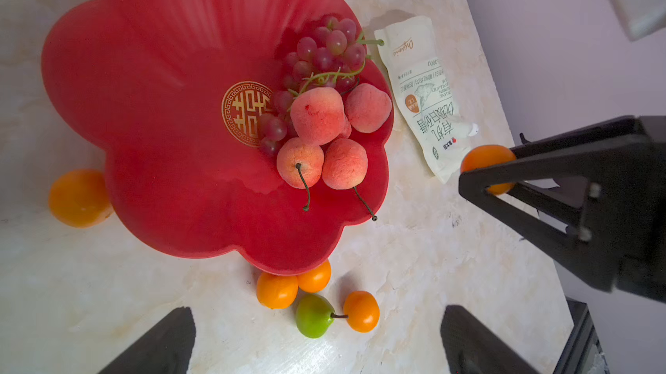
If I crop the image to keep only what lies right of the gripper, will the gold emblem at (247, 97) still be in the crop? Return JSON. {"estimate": "no"}
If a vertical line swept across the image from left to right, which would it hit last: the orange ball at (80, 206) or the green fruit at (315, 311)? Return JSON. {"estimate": "the green fruit"}
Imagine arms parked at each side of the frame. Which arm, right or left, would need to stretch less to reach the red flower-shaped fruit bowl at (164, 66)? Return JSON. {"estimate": "left"}
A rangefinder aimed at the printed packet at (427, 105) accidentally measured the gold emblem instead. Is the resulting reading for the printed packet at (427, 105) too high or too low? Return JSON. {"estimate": "too low"}
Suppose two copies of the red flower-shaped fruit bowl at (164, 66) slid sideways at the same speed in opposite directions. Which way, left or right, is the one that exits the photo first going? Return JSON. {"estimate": "left"}
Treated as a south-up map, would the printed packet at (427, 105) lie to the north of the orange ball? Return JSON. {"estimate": "no"}
